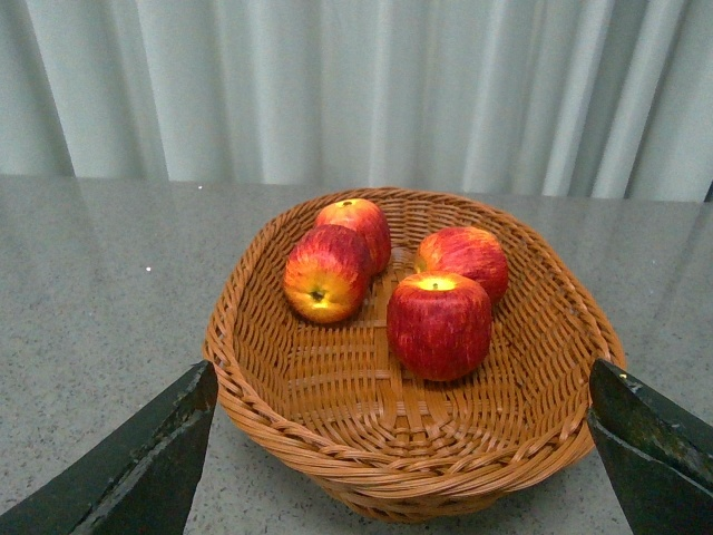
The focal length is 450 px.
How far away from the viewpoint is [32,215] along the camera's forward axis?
1.839 ft

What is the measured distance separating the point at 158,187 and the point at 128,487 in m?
0.66

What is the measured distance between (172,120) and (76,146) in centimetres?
16.6

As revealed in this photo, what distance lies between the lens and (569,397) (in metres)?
0.24

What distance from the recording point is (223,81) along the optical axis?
64.0 cm

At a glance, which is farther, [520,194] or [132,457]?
[520,194]

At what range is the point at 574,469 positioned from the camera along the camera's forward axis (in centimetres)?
25.2

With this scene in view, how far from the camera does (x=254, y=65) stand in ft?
1.98

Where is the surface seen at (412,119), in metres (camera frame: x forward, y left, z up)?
(0.636, -0.081, 0.221)

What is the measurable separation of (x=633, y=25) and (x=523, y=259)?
42.2 centimetres

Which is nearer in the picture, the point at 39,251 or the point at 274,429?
the point at 274,429

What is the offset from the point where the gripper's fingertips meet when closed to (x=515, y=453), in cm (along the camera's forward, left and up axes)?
(8.3, -5.8, -5.3)

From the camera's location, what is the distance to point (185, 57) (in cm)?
60.8

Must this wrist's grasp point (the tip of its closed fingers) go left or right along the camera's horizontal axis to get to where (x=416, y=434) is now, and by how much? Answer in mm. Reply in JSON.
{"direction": "right", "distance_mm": 26}

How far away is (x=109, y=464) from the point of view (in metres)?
0.07

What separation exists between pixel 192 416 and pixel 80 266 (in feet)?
1.44

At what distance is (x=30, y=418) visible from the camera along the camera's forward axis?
279mm

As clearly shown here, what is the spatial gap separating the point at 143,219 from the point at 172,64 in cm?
22.7

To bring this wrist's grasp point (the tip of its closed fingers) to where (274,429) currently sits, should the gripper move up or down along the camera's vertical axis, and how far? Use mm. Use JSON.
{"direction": "down", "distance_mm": 45}

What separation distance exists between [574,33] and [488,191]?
0.23 m

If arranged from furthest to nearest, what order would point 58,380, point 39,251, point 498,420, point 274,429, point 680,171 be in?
point 680,171 → point 39,251 → point 58,380 → point 498,420 → point 274,429

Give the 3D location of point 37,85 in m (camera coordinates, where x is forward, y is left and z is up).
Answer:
(0.648, 0.469, 0.278)

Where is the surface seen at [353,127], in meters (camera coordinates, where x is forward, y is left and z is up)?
(0.648, 0.003, 0.214)

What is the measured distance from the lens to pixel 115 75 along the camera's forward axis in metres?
0.65

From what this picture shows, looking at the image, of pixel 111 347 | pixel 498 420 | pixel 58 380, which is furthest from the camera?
pixel 111 347

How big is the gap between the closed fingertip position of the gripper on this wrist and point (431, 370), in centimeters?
17.7

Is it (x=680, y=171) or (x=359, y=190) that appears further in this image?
(x=680, y=171)
